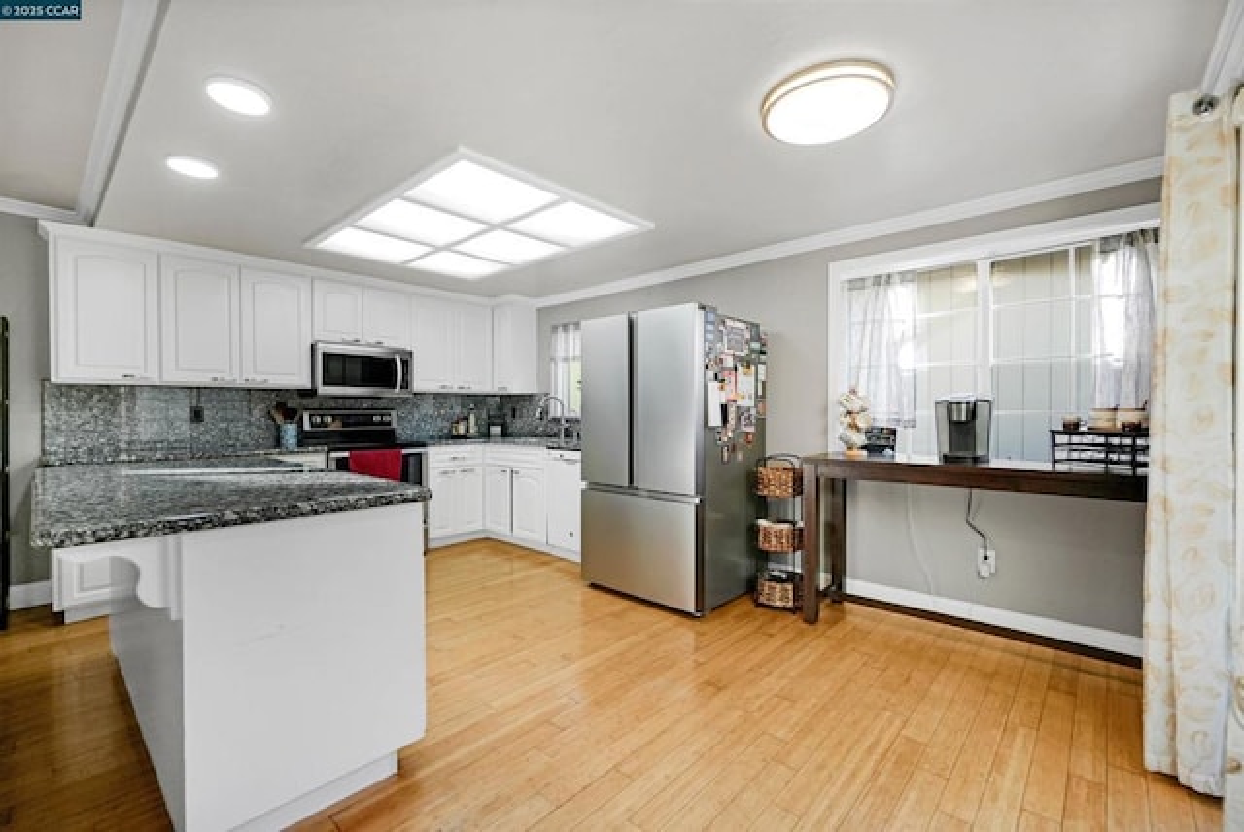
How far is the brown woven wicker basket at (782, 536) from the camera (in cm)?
328.3
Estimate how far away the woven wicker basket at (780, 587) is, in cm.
318.0
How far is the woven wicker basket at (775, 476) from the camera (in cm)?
332.4
